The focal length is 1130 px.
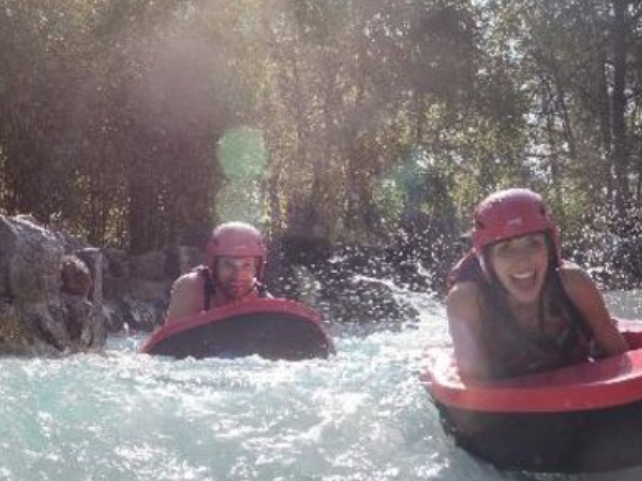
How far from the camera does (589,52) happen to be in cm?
2913

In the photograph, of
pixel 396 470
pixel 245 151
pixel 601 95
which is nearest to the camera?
pixel 396 470

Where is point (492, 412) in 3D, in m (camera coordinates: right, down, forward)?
(0.61, 0.61, 3.99)

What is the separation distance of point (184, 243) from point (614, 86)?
16147 mm

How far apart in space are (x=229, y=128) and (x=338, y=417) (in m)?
11.3

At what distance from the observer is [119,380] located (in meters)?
4.75

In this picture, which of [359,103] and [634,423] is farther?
[359,103]

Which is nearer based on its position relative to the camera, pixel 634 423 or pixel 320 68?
pixel 634 423

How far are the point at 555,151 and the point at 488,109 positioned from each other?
754 cm

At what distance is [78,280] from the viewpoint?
32.8ft

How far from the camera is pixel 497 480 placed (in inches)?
154

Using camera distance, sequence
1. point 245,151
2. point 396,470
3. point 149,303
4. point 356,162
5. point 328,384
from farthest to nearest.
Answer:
1. point 356,162
2. point 245,151
3. point 149,303
4. point 328,384
5. point 396,470

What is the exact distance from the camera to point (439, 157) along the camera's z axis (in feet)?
94.0

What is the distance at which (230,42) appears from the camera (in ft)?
49.3

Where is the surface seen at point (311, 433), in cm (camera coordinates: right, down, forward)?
(-3, 68, 397)

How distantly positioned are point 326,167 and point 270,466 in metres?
19.8

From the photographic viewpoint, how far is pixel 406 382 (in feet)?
16.4

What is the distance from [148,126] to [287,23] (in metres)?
9.02

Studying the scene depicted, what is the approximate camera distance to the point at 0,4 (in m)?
12.3

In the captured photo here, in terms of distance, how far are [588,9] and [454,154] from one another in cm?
528

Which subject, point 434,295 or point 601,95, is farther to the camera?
point 601,95

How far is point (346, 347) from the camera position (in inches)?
398

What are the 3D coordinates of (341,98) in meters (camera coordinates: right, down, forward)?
(0.45, -3.07, 24.40)
